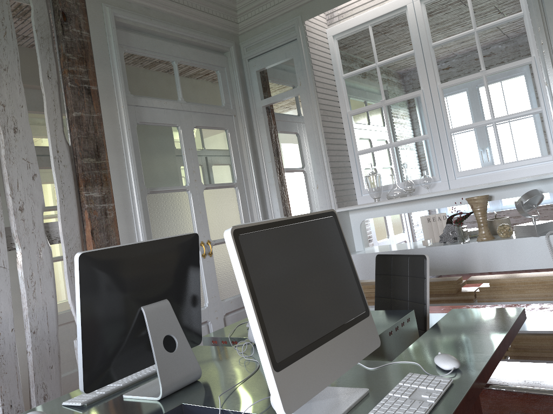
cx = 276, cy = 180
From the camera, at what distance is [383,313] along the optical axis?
207 centimetres

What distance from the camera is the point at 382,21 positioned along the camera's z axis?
3661mm

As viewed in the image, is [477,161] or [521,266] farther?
[477,161]

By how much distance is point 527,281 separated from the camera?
9.25ft

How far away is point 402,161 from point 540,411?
1801 millimetres

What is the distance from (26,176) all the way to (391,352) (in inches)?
77.2

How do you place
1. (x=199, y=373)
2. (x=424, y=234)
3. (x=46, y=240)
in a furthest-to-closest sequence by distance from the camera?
1. (x=424, y=234)
2. (x=46, y=240)
3. (x=199, y=373)

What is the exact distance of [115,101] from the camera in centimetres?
293

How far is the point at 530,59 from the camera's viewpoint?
10.0ft

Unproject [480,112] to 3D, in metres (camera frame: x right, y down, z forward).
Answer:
(1.40, -0.46, 3.27)

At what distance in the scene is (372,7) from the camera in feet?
12.2

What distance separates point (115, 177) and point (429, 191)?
216 centimetres

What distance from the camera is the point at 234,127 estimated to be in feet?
12.6

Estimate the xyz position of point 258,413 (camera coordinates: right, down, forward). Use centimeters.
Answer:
(-5, 60, 123)

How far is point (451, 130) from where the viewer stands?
337 cm

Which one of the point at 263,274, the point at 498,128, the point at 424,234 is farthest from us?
the point at 424,234

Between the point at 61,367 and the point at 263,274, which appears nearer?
the point at 263,274

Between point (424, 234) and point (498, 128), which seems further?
point (424, 234)

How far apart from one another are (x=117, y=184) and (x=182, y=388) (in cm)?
160

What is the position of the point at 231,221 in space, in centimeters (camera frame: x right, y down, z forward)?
(-34, 32, 366)

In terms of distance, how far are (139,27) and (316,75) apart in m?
1.33

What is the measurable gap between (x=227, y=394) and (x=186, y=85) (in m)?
2.56

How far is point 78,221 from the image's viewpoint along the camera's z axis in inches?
104
